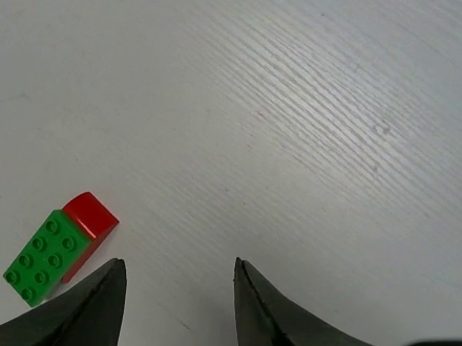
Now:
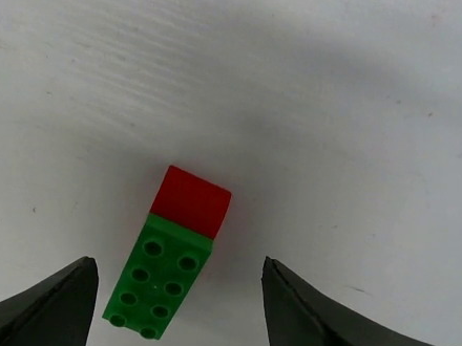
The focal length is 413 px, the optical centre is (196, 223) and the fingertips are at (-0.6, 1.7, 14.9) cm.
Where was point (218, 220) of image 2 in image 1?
[104, 231]
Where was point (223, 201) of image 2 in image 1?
[111, 223]
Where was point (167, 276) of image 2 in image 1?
[53, 249]
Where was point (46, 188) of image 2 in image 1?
[13, 185]
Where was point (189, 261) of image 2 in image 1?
[69, 241]
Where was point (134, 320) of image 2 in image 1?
[22, 280]
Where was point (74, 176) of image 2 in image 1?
[31, 182]
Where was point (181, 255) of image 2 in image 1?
[65, 236]
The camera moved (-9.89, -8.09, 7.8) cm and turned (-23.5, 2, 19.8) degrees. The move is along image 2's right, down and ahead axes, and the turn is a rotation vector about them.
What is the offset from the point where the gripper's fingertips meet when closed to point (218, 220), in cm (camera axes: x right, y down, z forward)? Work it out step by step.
Match in image 1: (104, 231)
Lens distortion: small
Corrected for the turn = (104, 231) rotated by (23.5, -2, -19.8) degrees = (61, 93)
Disparity in x = 61 − 218 = -157 px
Pixels from centre = 61 − 196 = -135 px
Depth = (focal length × move right − pixels from centre × move ahead) ÷ disparity = (413 × (-9.89) − (-135) × 7.8) ÷ (-157) = (-4084.57 − (-1053)) ÷ (-157) = -3031.57 ÷ (-157) = 19.3 cm
Right of the camera = (x − centre x) × depth ÷ focal length = (218 − 196) × 19.3 ÷ 413 = 1.0 cm
Down from the camera = (y − centre y) × depth ÷ focal length = (220 − 223) × 19.3 ÷ 413 = -0.1 cm
From the fingertips = (right, down, depth) − fingertips = (1.0, -0.1, 19.3) − (-0.6, 1.7, 14.9) = (1.6, -1.8, 4.4) cm
Is that point where the fingertips would close? no
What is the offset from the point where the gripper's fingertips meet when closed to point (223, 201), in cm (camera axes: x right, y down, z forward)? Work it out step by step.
Match in image 1: (111, 223)
Lens distortion: small
Corrected for the turn = (111, 223) rotated by (23.5, -2, -19.8) degrees = (64, 82)
Disparity in x = 64 − 223 = -159 px
Pixels from centre = 64 − 196 = -132 px
Depth = (focal length × move right − pixels from centre × move ahead) ÷ disparity = (413 × (-9.89) − (-132) × 7.8) ÷ (-159) = (-4084.57 − (-1029.6)) ÷ (-159) = -3054.97 ÷ (-159) = 19.2 cm
Right of the camera = (x − centre x) × depth ÷ focal length = (223 − 196) × 19.2 ÷ 413 = 1.3 cm
Down from the camera = (y − centre y) × depth ÷ focal length = (201 − 223) × 19.2 ÷ 413 = -1.0 cm
From the fingertips = (right, down, depth) − fingertips = (1.3, -1.0, 19.2) − (-0.6, 1.7, 14.9) = (1.9, -2.7, 4.3) cm
Is that point where the fingertips would close? no
